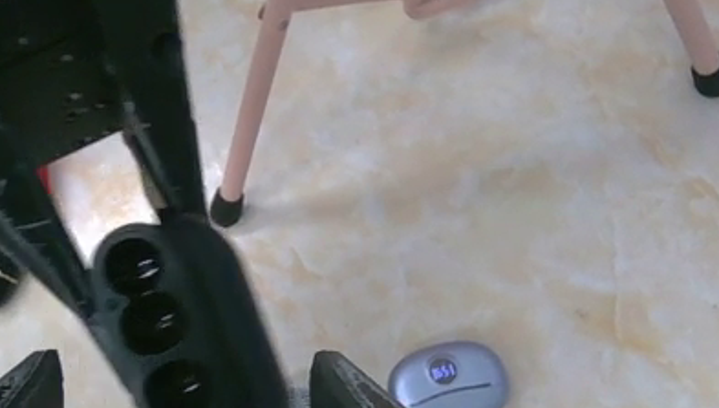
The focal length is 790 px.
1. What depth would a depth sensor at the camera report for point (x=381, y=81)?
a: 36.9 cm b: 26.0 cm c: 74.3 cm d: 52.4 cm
d: 52.4 cm
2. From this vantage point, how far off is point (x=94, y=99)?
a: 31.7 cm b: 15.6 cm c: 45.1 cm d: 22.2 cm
d: 22.2 cm
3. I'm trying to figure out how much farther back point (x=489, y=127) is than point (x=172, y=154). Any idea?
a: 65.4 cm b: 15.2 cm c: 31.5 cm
c: 31.5 cm
